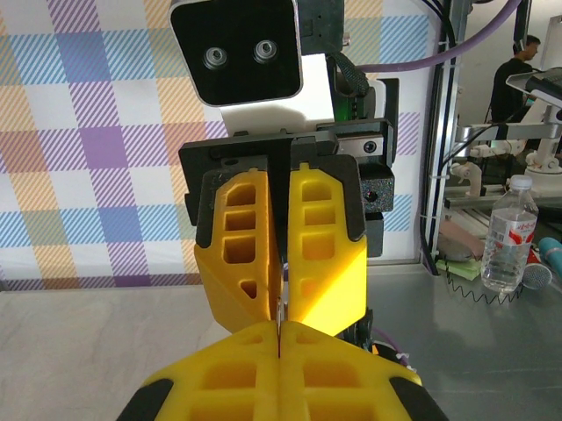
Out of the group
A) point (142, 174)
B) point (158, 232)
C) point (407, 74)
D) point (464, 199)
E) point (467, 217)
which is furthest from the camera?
point (464, 199)

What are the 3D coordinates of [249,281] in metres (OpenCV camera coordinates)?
(-0.008, 0.022, 0.106)

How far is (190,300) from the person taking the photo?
2.301 feet

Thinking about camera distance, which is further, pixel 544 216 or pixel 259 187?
pixel 544 216

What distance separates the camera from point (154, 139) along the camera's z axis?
0.724m

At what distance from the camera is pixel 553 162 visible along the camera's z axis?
43.87 inches

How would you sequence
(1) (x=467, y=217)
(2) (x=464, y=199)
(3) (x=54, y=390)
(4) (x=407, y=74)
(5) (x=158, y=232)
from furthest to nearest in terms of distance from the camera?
1. (2) (x=464, y=199)
2. (1) (x=467, y=217)
3. (5) (x=158, y=232)
4. (4) (x=407, y=74)
5. (3) (x=54, y=390)

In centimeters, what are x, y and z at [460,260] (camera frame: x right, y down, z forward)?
(40.4, 10.8, 75.0)

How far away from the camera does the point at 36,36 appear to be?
651 mm

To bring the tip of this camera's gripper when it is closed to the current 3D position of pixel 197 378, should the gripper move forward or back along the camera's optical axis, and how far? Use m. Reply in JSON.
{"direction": "back", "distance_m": 0.028}

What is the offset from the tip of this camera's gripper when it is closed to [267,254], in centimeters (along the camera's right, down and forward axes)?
(-0.4, -2.1, 1.8)

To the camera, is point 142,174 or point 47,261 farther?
point 47,261

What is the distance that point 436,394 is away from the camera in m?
0.469

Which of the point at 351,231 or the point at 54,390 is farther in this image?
the point at 54,390

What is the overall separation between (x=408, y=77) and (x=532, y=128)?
0.270 meters

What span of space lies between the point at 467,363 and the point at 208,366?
1.887 ft

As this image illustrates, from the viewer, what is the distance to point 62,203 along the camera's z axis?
771 millimetres

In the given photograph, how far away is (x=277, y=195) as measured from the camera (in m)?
0.160

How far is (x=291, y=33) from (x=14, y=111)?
2.650 ft

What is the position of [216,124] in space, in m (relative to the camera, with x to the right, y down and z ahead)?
(-0.123, -0.180, 0.713)

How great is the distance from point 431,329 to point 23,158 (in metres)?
0.884

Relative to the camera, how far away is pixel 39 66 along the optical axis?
670 mm

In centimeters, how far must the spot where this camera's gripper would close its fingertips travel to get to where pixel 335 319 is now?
2.2

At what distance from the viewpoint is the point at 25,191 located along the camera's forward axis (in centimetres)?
76.0

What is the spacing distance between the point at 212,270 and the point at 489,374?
21.76 inches

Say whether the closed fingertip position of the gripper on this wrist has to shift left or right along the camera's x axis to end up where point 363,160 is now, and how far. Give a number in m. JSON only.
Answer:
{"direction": "right", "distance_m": 0.040}

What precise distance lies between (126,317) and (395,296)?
526 millimetres
